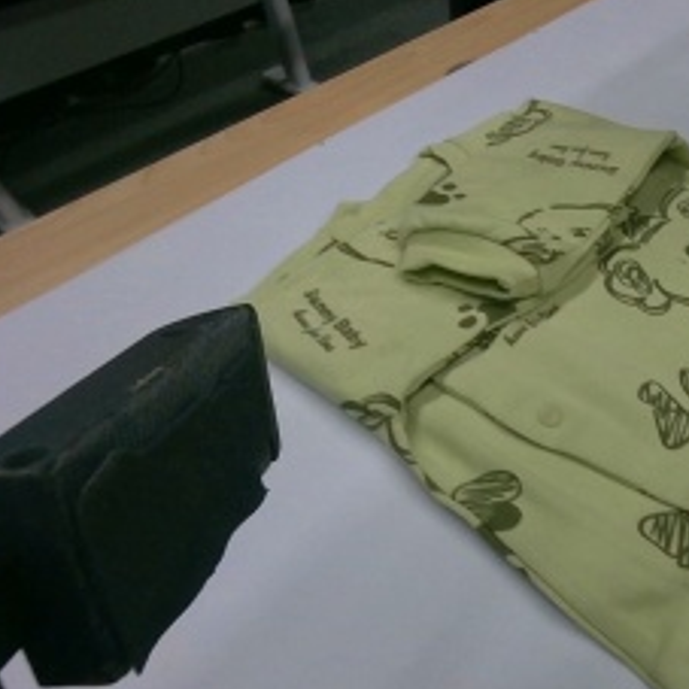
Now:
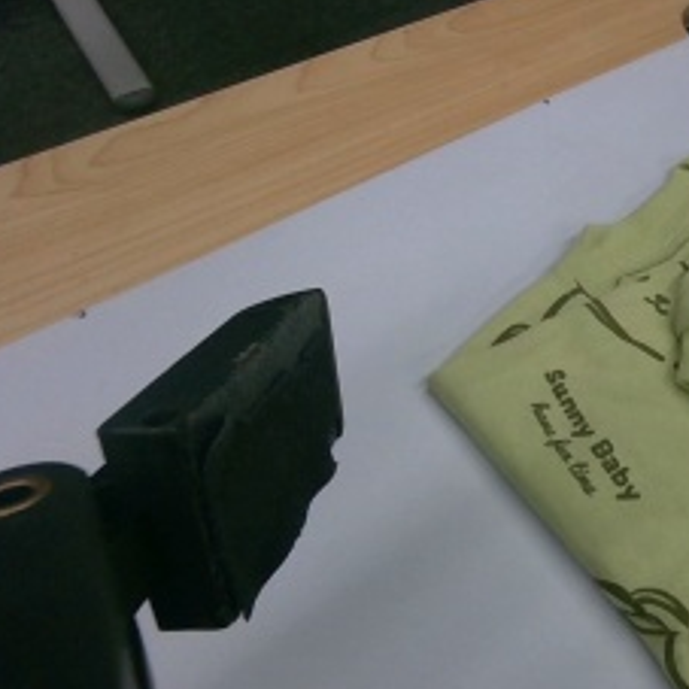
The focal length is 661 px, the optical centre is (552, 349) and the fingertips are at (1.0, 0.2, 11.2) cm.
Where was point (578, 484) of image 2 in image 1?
[322, 348]
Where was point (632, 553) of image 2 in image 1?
[360, 377]
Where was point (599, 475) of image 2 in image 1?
[338, 339]
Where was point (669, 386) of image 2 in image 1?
[398, 282]
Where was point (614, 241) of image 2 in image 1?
[367, 210]
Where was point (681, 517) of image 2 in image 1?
[397, 349]
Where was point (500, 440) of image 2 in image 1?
[270, 338]
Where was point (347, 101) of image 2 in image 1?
[180, 183]
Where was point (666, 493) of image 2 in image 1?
[386, 338]
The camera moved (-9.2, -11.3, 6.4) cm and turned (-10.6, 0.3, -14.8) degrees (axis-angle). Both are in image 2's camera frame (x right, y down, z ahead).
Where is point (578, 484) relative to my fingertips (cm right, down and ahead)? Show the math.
In image 1: (322, 348)
Lens distortion: small
Without the rotation = (322, 348) rotated by (10.6, -0.3, 14.8) degrees = (336, 164)
Disparity in y = 164 − 484 = -320 px
Pixels from centre = 164 − 349 = -185 px
Depth = (focal length × move down − pixels from centre × move ahead) ÷ disparity = (661 × (-11.3) − (-185) × 6.4) ÷ (-320) = (-7469.3 − (-1184)) ÷ (-320) = -6285.3 ÷ (-320) = 19.6 cm
Right of the camera = (x − centre x) × depth ÷ focal length = (578 − 552) × 19.6 ÷ 661 = 0.8 cm
Down from the camera = (y − centre y) × depth ÷ focal length = (484 − 349) × 19.6 ÷ 661 = 4.0 cm
Offset = (right, down, depth) − fingertips = (0.8, 4.0, 19.6) − (1.0, 0.2, 11.2) = (-0.2, 3.8, 8.4) cm
If I closed now, would that point be between the fingertips? no
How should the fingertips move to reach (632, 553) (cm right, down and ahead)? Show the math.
In image 1: (360, 377)
Lens distortion: small
Without the rotation = (360, 377) rotated by (10.6, -0.3, 14.8) degrees = (368, 204)
Disparity in y = 204 − 553 = -349 px
Pixels from centre = 204 − 349 = -145 px
Depth = (focal length × move down − pixels from centre × move ahead) ÷ disparity = (661 × (-11.3) − (-145) × 6.4) ÷ (-349) = (-7469.3 − (-928)) ÷ (-349) = -6541.3 ÷ (-349) = 18.7 cm
Right of the camera = (x − centre x) × depth ÷ focal length = (632 − 552) × 18.7 ÷ 661 = 2.3 cm
Down from the camera = (y − centre y) × depth ÷ focal length = (553 − 349) × 18.7 ÷ 661 = 5.8 cm
Offset = (right, down, depth) − fingertips = (2.3, 5.8, 18.7) − (1.0, 0.2, 11.2) = (1.3, 5.6, 7.5) cm
If I closed now, would that point be between the fingertips? no
